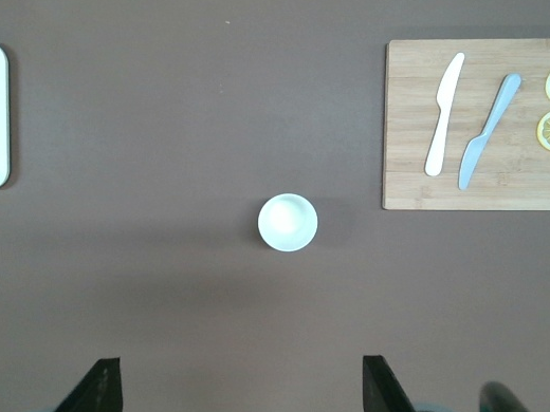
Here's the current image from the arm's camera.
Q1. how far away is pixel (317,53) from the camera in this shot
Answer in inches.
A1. 23.3 inches

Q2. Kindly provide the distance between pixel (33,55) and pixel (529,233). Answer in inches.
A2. 30.8 inches

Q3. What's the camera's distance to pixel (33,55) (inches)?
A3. 23.7 inches

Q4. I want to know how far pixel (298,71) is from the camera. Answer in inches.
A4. 23.4 inches

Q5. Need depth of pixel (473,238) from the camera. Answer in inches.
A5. 24.0 inches

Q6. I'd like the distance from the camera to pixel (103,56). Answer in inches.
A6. 23.6 inches

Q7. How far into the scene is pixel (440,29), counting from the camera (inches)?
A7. 23.0 inches

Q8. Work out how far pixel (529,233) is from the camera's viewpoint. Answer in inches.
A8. 23.9 inches

